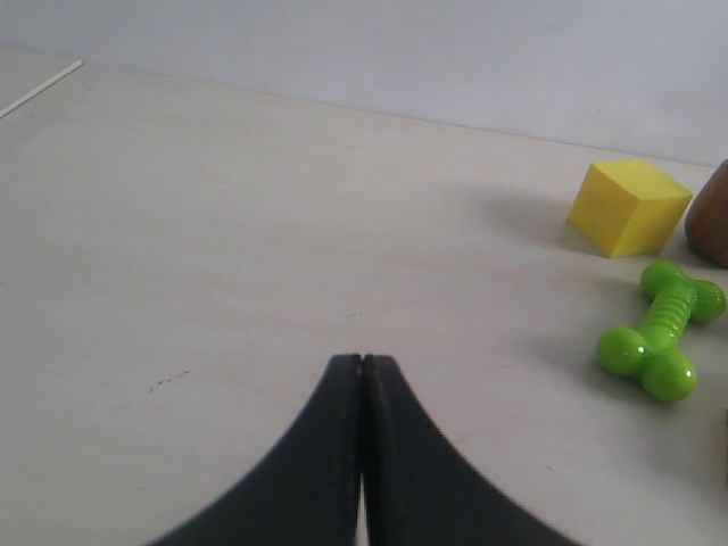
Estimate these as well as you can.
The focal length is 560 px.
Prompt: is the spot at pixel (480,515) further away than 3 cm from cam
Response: Yes

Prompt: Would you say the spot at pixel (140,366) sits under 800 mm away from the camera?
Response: Yes

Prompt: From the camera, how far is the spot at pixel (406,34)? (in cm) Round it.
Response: 62 cm

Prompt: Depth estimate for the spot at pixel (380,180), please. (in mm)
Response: 538 mm

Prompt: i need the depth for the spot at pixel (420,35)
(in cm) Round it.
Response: 62 cm

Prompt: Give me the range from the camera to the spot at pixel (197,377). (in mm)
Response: 324 mm

